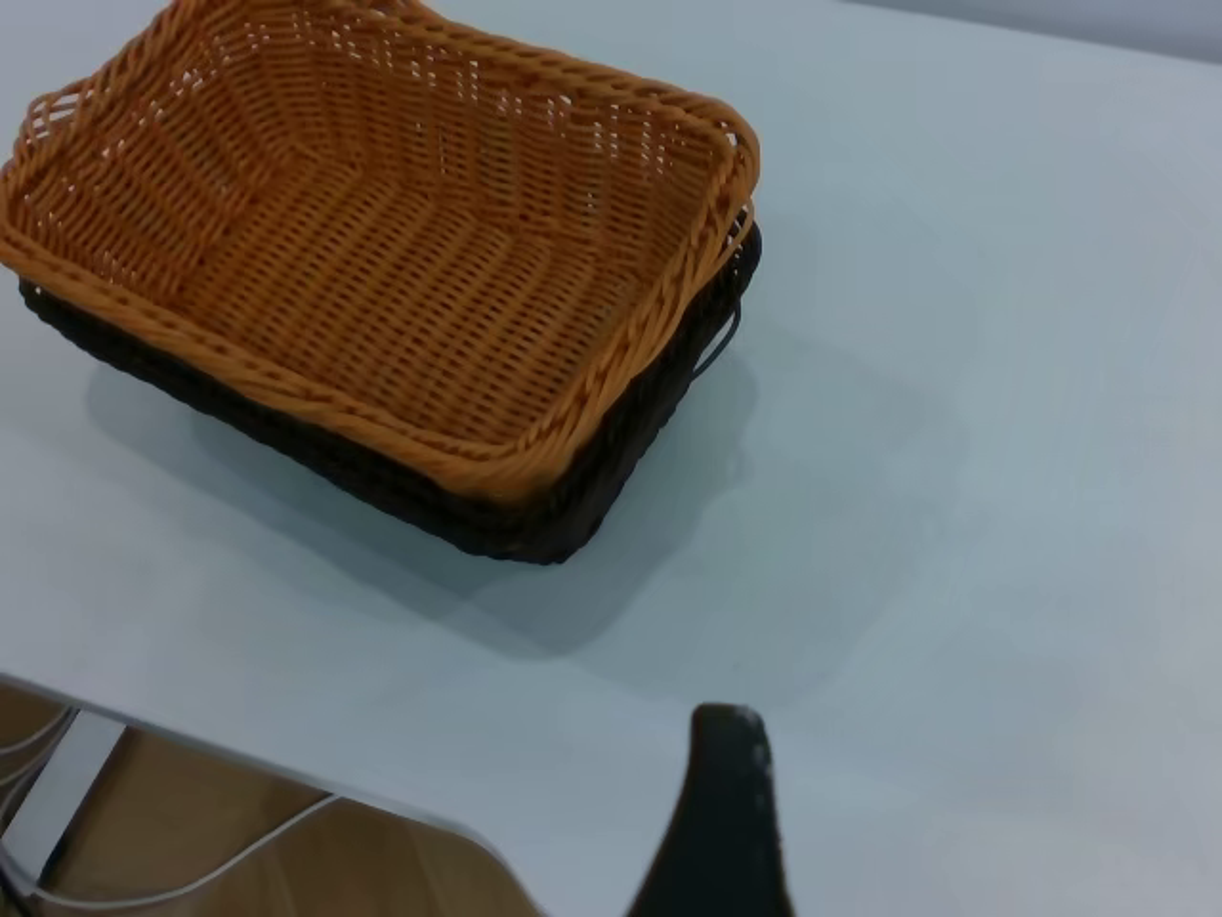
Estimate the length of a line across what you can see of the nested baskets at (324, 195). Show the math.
Real size ≈ 31.1 cm
Edge pixels: (83, 78), (697, 377)
Size in the image = √((697 − 83)² + (377 − 78)²) = 683 px
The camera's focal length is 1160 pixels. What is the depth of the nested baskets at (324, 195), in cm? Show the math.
Distance from the camera = focal length × real size / size in the image = 1160 × 31.1 / 683 = 52.8 cm
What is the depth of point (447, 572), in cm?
53.5
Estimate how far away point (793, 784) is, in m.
0.47
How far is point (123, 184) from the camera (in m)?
0.55
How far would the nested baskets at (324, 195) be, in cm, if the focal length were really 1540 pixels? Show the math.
Distance from the camera = focal length × real size / size in the image = 1540 × 31.1 / 683 = 70.1 cm
